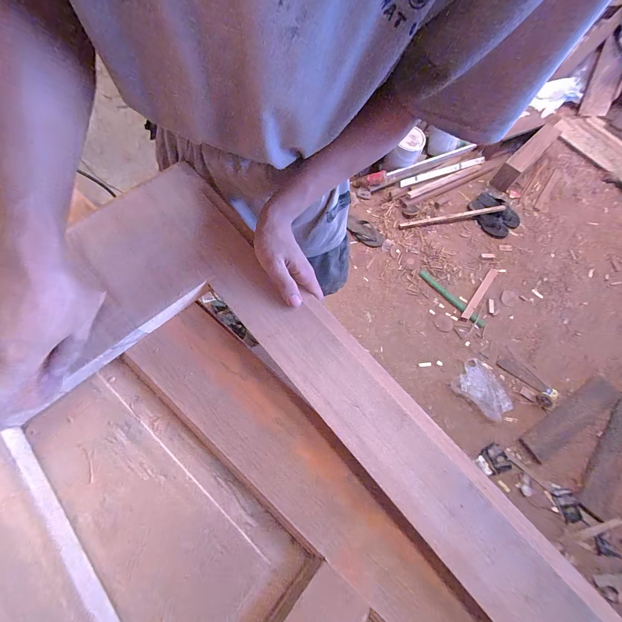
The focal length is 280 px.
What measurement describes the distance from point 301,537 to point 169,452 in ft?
0.559

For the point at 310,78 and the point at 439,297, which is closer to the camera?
the point at 310,78

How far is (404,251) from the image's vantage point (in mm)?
1539

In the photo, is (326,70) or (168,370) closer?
(326,70)

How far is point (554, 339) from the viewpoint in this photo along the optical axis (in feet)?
4.673

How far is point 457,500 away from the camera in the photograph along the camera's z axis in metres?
0.277

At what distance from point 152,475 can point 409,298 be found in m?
1.350

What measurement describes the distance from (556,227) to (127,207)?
2.197m

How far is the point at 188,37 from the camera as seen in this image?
0.206 metres

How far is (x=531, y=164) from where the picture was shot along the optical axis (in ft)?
5.977

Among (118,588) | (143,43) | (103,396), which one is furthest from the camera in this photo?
(103,396)

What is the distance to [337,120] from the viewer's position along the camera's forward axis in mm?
283

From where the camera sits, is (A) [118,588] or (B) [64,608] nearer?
(B) [64,608]

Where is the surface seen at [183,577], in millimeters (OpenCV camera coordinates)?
(-128, 268, 280)

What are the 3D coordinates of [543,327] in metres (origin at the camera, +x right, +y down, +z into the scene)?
(1.198, 0.087, 1.434)

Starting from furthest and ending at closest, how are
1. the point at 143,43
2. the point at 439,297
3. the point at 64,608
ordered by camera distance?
the point at 439,297 > the point at 64,608 > the point at 143,43

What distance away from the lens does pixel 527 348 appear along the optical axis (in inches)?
54.61

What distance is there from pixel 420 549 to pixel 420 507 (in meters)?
0.046

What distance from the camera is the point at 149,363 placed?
345mm

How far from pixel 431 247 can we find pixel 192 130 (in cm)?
152.0

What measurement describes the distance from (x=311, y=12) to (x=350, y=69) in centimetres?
5.9

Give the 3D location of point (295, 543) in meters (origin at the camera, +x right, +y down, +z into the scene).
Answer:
(-0.016, 0.240, 0.288)

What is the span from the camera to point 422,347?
137.5 cm
